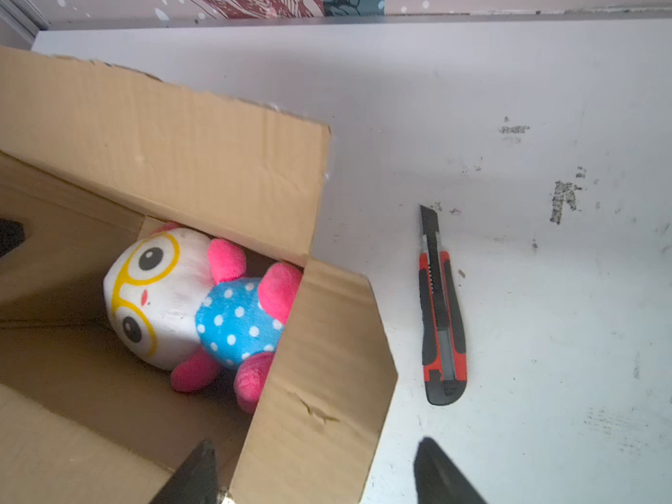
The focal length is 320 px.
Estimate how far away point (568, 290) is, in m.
0.32
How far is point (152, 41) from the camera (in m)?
0.51
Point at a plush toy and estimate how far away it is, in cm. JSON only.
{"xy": [199, 319], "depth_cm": 26.7}
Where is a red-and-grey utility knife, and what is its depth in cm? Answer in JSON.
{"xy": [442, 339], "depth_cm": 31.4}
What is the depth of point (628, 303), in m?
0.30
